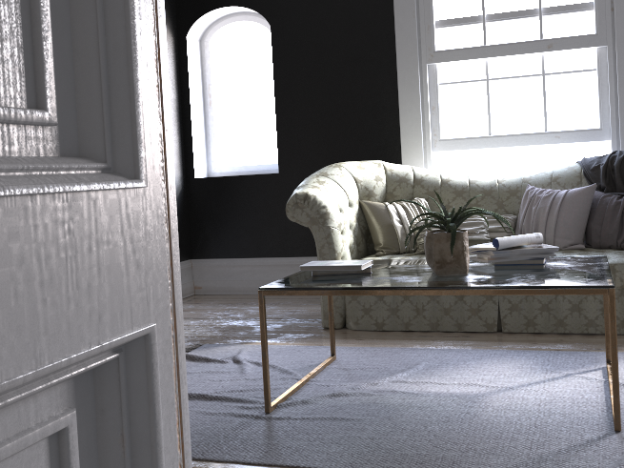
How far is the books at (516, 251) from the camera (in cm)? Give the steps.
Endpoints: (479, 255), (558, 248)
Real span: about 38.5 cm
Apparent span = sqrt((558 - 479)^2 + (255 - 248)^2) = 79 px
Focal length: about 840 px
Depth = focal length * real span / apparent span = 840 * 38.5 / 79 = 409.4 cm
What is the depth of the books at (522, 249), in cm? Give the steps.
Endpoints: (494, 253), (558, 248)
Real span: about 31.1 cm
Apparent span = sqrt((558 - 494)^2 + (253 - 248)^2) = 64 px
Depth = focal length * real span / apparent span = 840 * 31.1 / 64 = 408.2 cm
